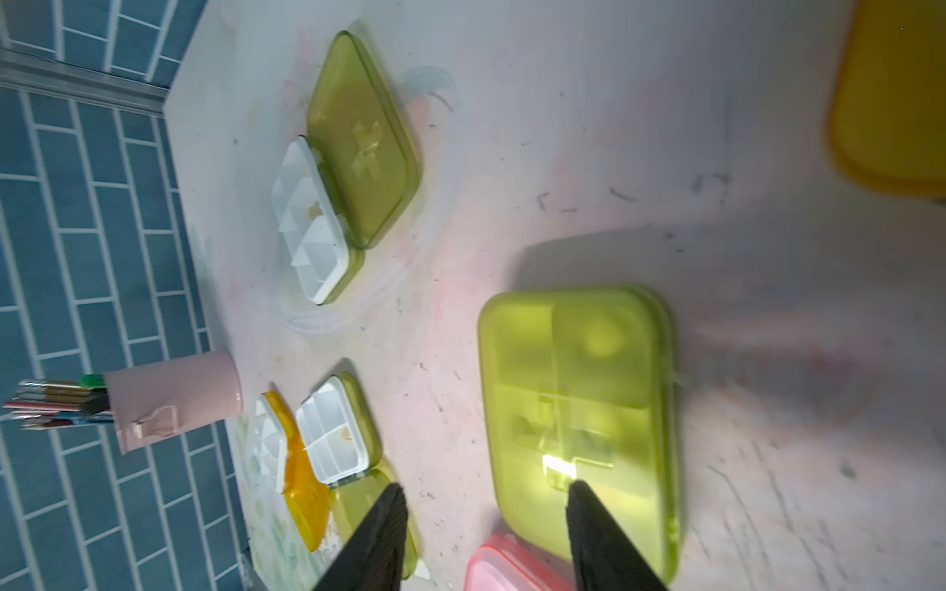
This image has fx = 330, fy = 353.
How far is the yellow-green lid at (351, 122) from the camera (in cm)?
18.4
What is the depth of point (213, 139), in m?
0.371
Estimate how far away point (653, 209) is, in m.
0.110
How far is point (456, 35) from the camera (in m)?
0.148
